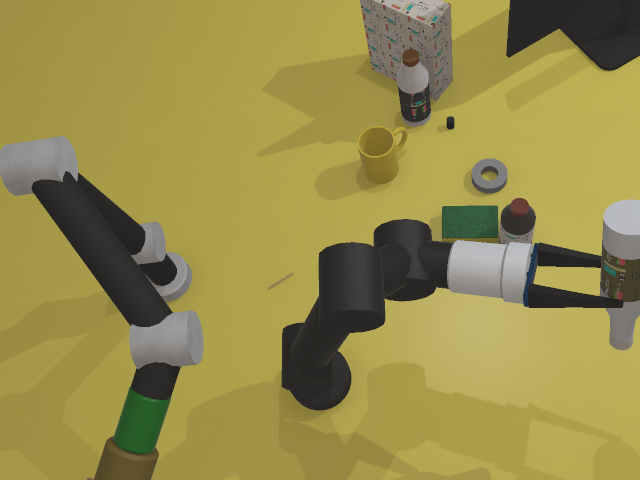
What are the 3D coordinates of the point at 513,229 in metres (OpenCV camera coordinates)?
(0.326, -0.018, 1.282)

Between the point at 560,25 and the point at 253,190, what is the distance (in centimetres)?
66.3

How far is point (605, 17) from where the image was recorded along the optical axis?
154.4 cm

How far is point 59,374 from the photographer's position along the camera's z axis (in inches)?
55.54

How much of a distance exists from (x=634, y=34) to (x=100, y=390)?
4.060ft

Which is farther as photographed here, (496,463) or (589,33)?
(589,33)

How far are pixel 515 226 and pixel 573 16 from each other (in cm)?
44.5

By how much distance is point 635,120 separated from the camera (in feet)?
4.722

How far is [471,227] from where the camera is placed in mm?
1367

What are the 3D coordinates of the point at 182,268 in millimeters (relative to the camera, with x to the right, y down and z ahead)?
(-258, 53, 1425)

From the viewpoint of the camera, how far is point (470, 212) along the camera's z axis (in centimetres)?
138.1

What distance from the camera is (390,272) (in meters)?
0.977

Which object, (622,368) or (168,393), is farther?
(622,368)

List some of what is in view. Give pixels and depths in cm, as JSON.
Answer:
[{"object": "box", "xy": [410, 32], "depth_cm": 139.8}]

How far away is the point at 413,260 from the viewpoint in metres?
1.022

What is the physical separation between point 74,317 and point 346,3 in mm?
889

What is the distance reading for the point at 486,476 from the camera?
1205mm

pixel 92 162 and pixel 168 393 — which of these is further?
pixel 92 162
